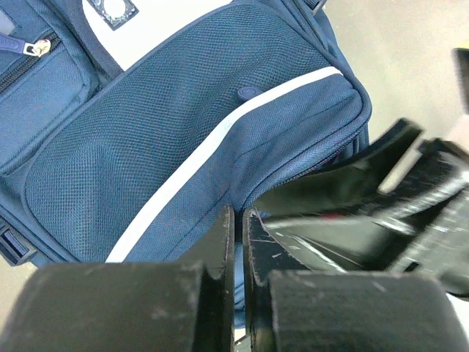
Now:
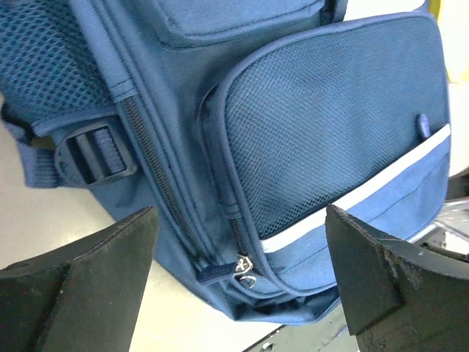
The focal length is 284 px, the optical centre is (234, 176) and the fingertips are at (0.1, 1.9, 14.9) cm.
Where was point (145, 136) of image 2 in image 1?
[19, 230]
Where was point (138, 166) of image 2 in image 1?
[35, 247]
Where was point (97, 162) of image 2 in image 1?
[13, 250]
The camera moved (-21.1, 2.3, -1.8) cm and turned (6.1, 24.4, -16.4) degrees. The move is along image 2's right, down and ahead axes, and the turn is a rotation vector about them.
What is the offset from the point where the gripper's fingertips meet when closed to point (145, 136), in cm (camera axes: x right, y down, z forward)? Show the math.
Same point in image 1: (19, 230)
Lens distortion: small
With the camera's turn undone = (19, 230) rotated by (-6.1, -24.4, 16.4) degrees = (-320, 176)
Parallax in x = -320 - 145 = -465 px
Pixels from centre = -320 - 234 = -554 px
Depth = (focal length * move right - pixels from centre * move ahead) / parallax = (284 * (-21.1) - (-554) * (-1.8)) / (-465) = (-5992.4 - 997.2) / (-465) = -6989.6 / (-465) = 15.0 cm
Right of the camera = (x - centre x) * depth / focal length = (145 - 234) * 15.0 / 284 = -4.7 cm
Down from the camera = (y - centre y) * depth / focal length = (136 - 176) * 15.0 / 284 = -2.1 cm
From the fingertips = (right, down, depth) - fingertips = (-4.7, -2.1, 15.0) - (0.1, 1.9, 14.9) = (-4.8, -4.0, 0.1) cm
If I closed now, would that point be between the fingertips? no
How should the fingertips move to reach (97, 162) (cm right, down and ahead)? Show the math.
Same point in image 1: (13, 250)
Lens distortion: small
With the camera's turn undone = (13, 250) rotated by (-6.1, -24.4, 16.4) degrees = (-358, 207)
Parallax in x = -358 - 97 = -455 px
Pixels from centre = -358 - 234 = -592 px
Depth = (focal length * move right - pixels from centre * move ahead) / parallax = (284 * (-21.1) - (-592) * (-1.8)) / (-455) = (-5992.4 - 1065.6) / (-455) = -7058 / (-455) = 15.5 cm
Right of the camera = (x - centre x) * depth / focal length = (97 - 234) * 15.5 / 284 = -7.5 cm
Down from the camera = (y - centre y) * depth / focal length = (162 - 176) * 15.5 / 284 = -0.8 cm
From the fingertips = (right, down, depth) - fingertips = (-7.5, -0.8, 15.5) - (0.1, 1.9, 14.9) = (-7.6, -2.7, 0.6) cm
If I closed now, would that point be between the fingertips? no
